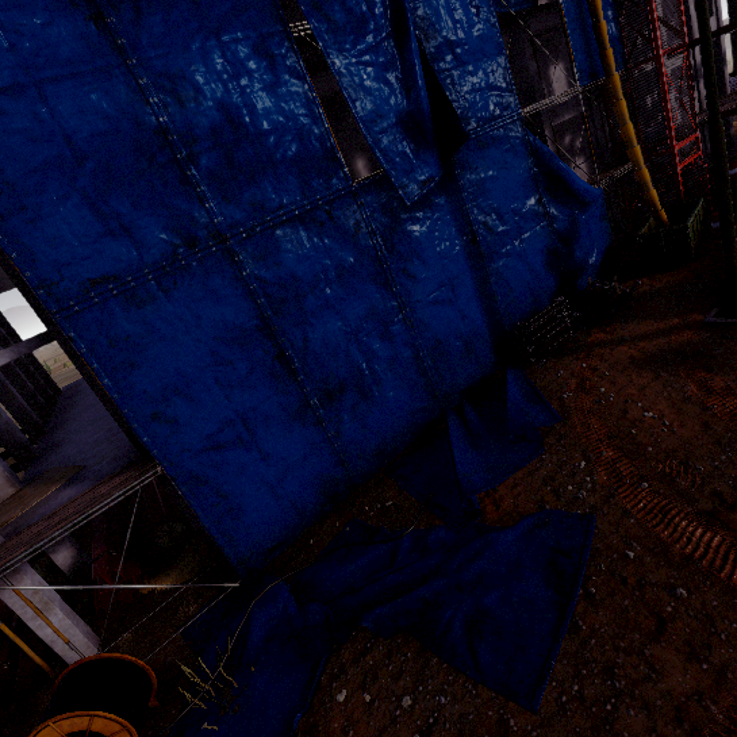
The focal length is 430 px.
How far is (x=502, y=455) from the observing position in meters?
11.9

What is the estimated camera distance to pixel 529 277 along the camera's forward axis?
16.6 meters

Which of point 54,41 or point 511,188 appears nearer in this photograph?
point 54,41

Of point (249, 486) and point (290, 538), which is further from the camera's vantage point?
point (290, 538)

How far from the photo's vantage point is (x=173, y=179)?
9894mm

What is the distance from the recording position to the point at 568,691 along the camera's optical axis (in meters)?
6.62

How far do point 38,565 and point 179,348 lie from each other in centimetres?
1175

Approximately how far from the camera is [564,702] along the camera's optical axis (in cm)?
652

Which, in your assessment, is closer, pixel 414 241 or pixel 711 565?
pixel 711 565

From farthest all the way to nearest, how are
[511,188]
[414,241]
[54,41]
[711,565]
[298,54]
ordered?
[511,188] → [414,241] → [298,54] → [54,41] → [711,565]

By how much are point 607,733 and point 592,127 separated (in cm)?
2389

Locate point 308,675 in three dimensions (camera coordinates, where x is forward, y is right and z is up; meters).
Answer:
(8.65, -1.15, -5.98)

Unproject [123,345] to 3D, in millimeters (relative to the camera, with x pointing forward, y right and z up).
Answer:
(9751, -5391, 524)

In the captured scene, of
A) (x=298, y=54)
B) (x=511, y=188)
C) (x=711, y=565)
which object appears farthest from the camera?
(x=511, y=188)

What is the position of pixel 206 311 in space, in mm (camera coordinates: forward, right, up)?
(10566, -3904, 1388)

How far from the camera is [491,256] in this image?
606 inches

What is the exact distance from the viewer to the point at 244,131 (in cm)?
1056

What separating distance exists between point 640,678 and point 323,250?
433 inches

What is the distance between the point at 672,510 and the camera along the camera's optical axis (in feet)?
27.4

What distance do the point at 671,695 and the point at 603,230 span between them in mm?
17790

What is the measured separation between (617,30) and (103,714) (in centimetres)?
2764

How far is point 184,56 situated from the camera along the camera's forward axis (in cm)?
973

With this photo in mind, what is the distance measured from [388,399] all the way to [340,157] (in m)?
7.21
